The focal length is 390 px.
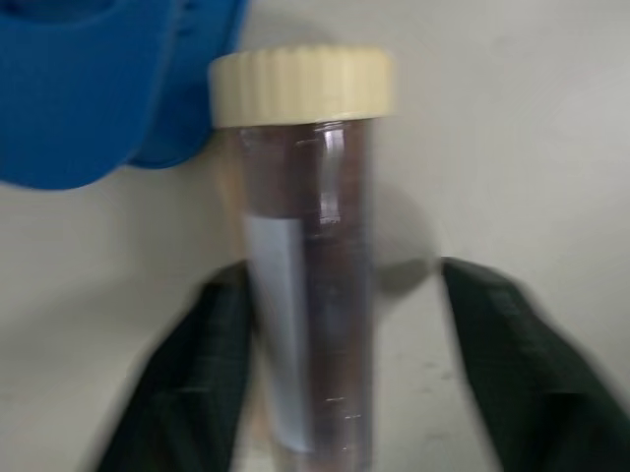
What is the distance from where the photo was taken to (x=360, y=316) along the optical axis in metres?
0.088

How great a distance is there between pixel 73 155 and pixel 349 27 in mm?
62

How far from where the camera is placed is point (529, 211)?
103mm

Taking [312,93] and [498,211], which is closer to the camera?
[312,93]

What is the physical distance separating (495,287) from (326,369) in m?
0.041

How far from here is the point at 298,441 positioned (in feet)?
0.321

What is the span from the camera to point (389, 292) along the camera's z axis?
10.7cm

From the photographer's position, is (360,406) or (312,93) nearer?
(312,93)

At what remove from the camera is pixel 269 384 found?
0.097 m

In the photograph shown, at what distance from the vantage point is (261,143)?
2.98 inches

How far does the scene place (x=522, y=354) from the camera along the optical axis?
6.6cm

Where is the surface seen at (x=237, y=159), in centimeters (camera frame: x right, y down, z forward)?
(-1.6, -1.6, 8.2)

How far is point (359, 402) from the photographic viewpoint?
3.76 inches

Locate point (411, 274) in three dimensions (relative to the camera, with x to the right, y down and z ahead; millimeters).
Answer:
(27, 10, 106)

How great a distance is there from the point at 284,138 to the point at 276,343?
0.046 metres

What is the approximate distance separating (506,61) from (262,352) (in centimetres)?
9.0

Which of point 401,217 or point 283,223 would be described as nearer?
point 283,223

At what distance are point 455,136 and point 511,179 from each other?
0.019 m

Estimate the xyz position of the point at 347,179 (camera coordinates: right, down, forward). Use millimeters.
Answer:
(7, -11, 77)

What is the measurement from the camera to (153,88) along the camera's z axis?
0.202 feet
